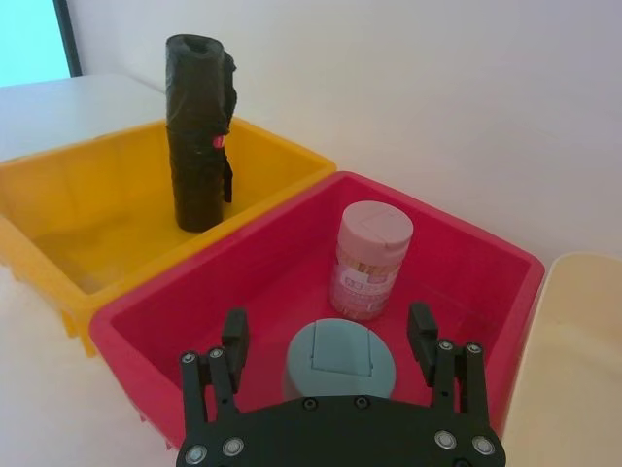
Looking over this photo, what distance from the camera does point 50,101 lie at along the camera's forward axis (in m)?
0.552

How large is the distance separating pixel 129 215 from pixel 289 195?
0.168 m

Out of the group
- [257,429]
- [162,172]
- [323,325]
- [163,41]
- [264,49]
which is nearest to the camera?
[257,429]

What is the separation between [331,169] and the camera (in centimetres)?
34.6

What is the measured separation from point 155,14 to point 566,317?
25.39 inches

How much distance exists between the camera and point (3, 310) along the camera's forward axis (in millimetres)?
265

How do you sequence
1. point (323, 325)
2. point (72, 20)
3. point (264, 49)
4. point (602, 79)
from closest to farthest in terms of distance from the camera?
point (323, 325) < point (602, 79) < point (264, 49) < point (72, 20)

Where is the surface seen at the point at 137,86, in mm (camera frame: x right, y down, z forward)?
(-297, -250, 643)

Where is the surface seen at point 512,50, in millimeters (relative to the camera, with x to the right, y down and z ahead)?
(163, -149, 308)

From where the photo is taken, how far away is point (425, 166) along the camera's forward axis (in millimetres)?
405

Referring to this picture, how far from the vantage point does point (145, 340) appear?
21.8 centimetres

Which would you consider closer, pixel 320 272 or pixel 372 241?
pixel 372 241

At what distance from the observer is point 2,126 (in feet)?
1.563

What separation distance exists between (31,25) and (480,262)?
2.915 feet

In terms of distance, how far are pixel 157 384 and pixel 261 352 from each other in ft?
0.347

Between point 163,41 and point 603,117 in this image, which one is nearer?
point 603,117

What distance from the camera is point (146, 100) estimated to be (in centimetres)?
60.1

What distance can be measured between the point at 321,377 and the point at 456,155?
0.959 ft

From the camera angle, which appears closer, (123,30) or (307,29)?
(307,29)

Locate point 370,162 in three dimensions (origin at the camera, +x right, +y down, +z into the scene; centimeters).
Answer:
(6.7, -8.2, 44.4)

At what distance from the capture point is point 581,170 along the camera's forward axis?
1.046 ft

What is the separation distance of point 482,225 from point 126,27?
2.075ft

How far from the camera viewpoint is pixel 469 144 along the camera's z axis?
1.202ft
